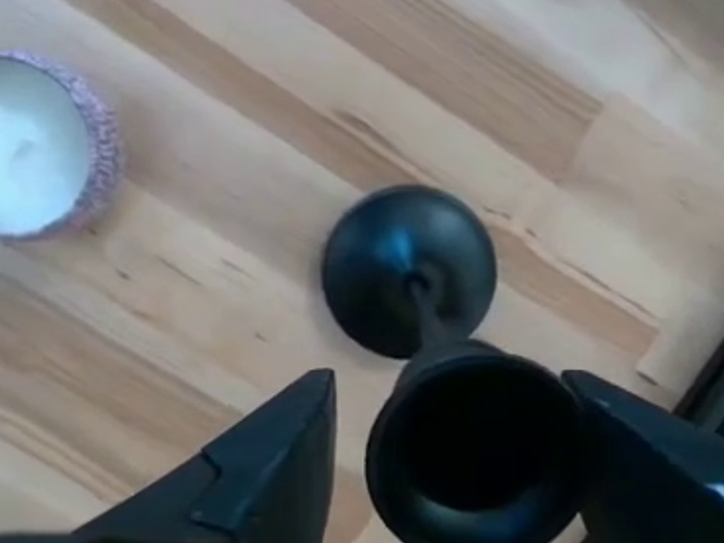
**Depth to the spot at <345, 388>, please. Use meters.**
Roughly 0.266 m from the viewpoint.

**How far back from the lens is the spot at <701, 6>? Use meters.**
I'd estimate 0.245 m.

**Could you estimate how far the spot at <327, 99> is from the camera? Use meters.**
Roughly 0.247 m.

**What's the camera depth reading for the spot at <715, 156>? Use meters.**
I'd estimate 0.255 m.

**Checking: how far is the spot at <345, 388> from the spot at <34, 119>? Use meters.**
About 0.150 m, straight-line.

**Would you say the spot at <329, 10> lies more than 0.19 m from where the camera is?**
yes

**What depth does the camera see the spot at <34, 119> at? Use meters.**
It's 0.218 m away.

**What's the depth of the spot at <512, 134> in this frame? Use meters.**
Approximately 0.251 m.

